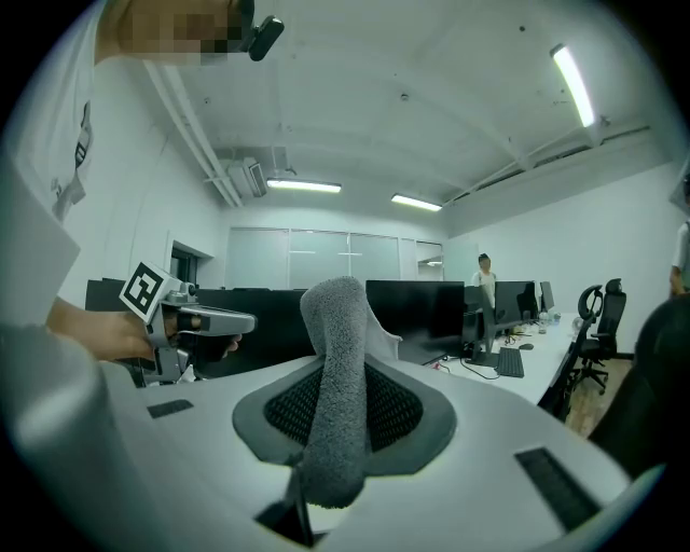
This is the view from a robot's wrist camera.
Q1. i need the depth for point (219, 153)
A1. 2.01 m.

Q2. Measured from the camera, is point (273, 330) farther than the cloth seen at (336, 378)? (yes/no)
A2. Yes.

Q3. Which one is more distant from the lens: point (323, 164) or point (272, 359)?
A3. Point (323, 164).

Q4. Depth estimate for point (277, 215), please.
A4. 2.98 m.

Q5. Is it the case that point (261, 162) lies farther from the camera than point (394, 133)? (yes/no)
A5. Yes.

